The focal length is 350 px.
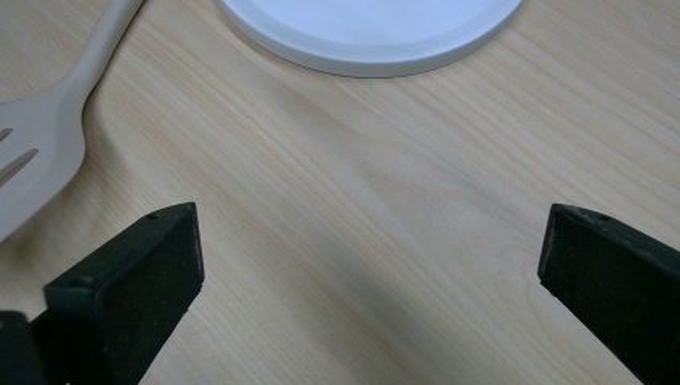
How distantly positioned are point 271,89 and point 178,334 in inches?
5.09

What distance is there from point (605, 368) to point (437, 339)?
75mm

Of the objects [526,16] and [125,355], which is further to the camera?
[526,16]

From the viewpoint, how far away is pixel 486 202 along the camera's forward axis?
0.173 metres

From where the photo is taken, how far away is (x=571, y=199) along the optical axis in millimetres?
174

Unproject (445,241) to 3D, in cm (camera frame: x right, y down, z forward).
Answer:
(5.1, 2.4, 16.7)

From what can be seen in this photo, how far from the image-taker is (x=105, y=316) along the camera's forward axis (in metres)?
0.055

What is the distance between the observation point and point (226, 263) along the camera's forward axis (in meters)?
0.163

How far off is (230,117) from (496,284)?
0.157 m

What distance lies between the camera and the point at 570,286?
0.083m

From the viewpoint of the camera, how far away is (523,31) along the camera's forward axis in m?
0.202

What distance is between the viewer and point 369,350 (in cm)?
15.3

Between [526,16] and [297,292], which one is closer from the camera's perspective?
[297,292]

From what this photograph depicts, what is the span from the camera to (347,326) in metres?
0.156

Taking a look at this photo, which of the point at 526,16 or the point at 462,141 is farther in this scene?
the point at 526,16

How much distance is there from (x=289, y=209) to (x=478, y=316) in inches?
3.98

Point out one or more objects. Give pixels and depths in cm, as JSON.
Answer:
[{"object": "pale wooden worktop", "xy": [401, 175], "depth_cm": 17.6}]

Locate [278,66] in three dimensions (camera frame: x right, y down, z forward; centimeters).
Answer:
(-3.4, -7.0, 19.4)
